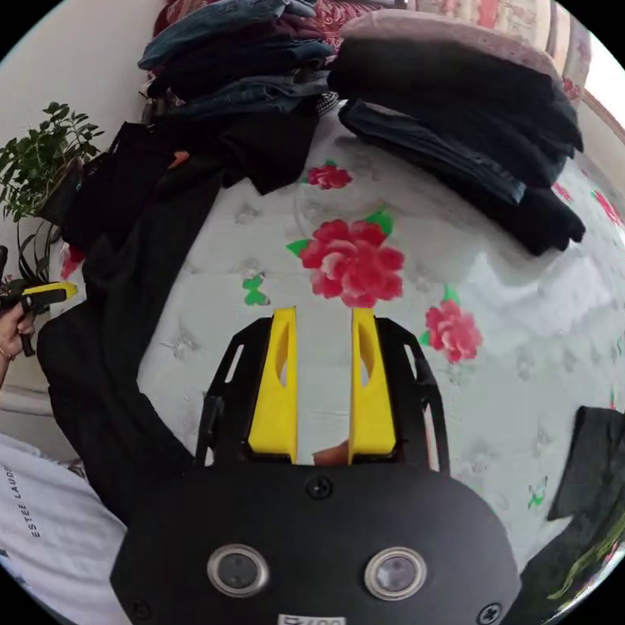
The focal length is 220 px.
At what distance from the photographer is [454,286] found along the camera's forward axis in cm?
31.6

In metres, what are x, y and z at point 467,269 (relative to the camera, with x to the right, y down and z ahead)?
(0.266, -0.075, 0.324)

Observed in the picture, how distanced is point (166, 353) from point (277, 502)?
0.368m

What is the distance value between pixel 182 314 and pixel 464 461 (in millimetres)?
498

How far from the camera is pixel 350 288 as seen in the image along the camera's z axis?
33.0cm

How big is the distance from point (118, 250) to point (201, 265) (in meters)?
0.274

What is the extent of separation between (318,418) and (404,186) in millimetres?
460

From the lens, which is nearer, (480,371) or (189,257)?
(480,371)

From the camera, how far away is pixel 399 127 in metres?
0.329

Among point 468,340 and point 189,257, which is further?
point 189,257

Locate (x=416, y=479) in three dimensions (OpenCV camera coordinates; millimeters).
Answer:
(26, 42, 43)

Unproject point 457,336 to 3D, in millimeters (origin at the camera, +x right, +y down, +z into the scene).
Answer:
(215, 34, 290)

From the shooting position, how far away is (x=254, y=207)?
41.0cm

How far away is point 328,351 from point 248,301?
0.146 meters

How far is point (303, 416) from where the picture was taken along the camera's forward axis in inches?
10.78

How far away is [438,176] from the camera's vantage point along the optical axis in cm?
39.3

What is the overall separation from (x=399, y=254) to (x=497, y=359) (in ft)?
0.765

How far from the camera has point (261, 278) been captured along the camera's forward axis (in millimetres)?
351

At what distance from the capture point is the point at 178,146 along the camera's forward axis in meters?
0.448

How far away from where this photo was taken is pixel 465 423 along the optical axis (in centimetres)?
24.5

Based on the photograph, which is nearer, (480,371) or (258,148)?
(480,371)
